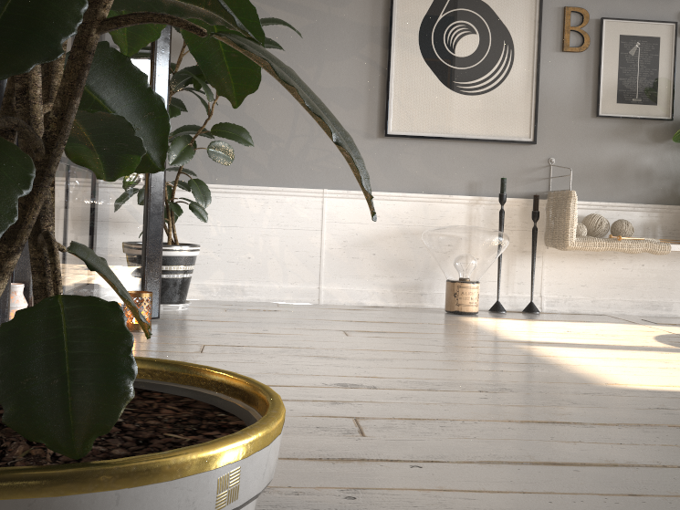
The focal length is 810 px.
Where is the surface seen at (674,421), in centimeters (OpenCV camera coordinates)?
(77, 38, 192)

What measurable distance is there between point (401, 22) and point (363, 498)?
11.0 feet

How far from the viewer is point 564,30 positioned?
4.31 meters

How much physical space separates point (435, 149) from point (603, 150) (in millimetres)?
909

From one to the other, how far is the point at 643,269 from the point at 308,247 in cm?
180

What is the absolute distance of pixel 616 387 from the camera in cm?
232

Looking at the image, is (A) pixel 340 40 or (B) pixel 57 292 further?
(A) pixel 340 40

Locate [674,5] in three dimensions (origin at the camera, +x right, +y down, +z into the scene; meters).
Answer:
(1.80, -1.34, 4.39)

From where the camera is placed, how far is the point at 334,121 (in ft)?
1.73

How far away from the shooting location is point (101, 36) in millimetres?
2924

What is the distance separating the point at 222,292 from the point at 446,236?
1.19 metres

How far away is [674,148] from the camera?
4423mm

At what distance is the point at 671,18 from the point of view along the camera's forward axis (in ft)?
14.4

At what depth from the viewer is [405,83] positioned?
13.8 ft

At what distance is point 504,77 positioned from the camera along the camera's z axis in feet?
14.0

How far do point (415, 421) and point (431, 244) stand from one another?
7.30 ft

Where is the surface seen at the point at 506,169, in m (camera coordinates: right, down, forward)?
(0.88, -0.46, 4.32)

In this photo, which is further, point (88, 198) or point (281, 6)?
point (281, 6)

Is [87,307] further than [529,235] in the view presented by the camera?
No

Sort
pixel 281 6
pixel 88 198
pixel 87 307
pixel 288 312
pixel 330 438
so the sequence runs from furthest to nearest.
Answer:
pixel 281 6 → pixel 288 312 → pixel 88 198 → pixel 330 438 → pixel 87 307

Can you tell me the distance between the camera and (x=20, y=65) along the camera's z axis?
411 millimetres

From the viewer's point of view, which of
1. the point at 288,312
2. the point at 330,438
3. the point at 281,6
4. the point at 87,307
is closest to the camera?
the point at 87,307

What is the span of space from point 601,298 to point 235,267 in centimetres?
197
